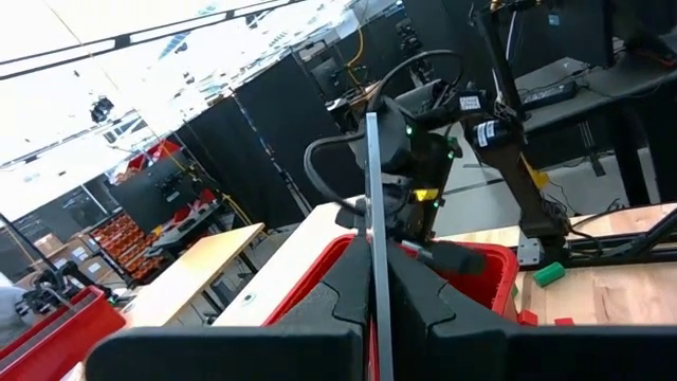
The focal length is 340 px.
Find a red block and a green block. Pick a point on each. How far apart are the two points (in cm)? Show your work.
Red block: pixel (530, 318), depth ≈ 69.7 cm
Green block: pixel (548, 274), depth ≈ 74.9 cm
Offset across the image ≈ 10.3 cm
Depth offset = 74.9 - 69.7 = 5.2 cm
Total distance = √(offset across the image² + depth offset²) = √(10.3² + 5.2²) = 11.5 cm
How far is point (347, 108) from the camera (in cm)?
447.9
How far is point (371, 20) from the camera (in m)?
4.330
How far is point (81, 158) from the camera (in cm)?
441.2
